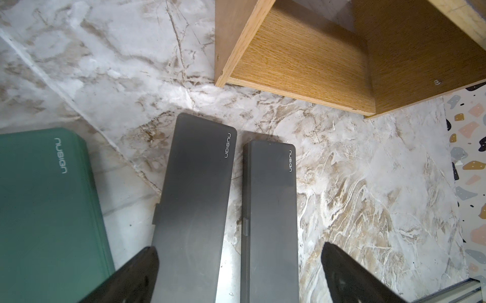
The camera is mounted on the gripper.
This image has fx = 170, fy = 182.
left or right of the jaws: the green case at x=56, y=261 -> left
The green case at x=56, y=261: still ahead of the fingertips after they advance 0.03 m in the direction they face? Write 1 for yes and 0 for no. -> 0
